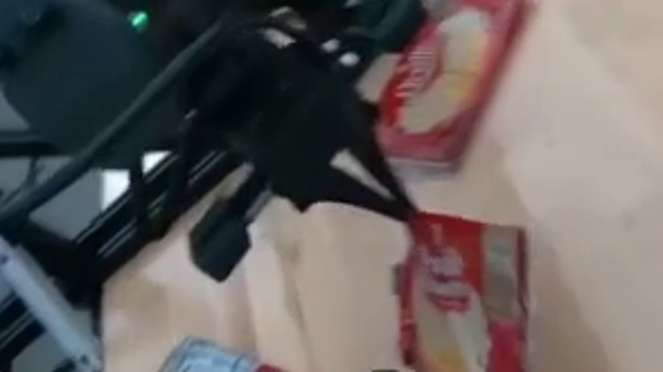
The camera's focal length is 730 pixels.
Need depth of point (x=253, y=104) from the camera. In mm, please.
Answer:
About 353 millimeters.
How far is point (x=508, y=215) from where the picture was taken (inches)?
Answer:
About 18.5 inches.
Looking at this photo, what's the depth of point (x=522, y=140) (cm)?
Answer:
About 49.6 centimeters.
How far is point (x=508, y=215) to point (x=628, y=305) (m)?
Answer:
About 0.114 meters.
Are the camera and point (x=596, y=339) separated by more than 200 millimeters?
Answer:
Yes.
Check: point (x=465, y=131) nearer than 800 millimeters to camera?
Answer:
Yes.
